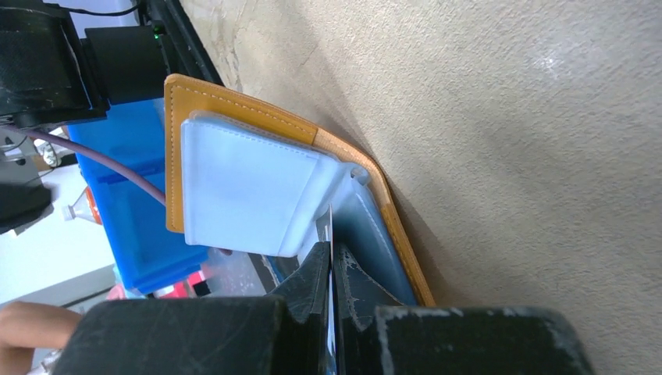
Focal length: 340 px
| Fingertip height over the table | 15 mm |
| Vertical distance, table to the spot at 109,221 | 106 mm |
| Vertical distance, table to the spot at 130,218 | 83 mm |
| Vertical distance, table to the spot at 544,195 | 0 mm |
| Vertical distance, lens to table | 83 mm |
